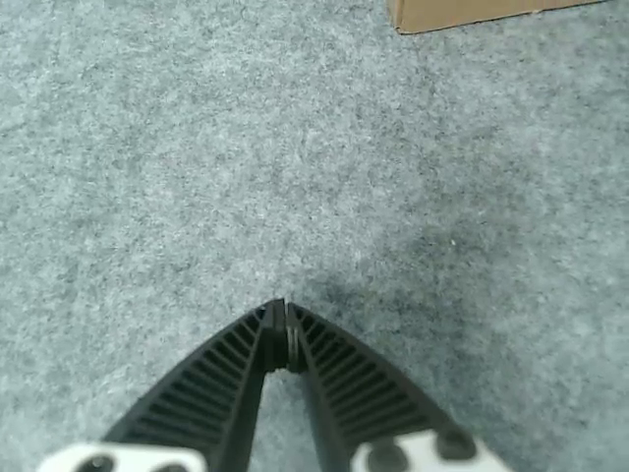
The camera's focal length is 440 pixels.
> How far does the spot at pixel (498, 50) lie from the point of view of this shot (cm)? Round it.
21 centimeters
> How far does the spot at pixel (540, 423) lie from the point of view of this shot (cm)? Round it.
15 centimeters
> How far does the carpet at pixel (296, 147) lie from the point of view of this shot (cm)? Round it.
19 centimeters
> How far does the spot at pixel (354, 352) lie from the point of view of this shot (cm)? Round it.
11 centimeters
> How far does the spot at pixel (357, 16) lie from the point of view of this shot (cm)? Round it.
22 centimeters
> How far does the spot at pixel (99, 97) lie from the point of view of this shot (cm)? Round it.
20 centimeters
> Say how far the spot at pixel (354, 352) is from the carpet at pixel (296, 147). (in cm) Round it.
11 centimeters
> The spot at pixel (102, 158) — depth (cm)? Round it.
19 centimeters
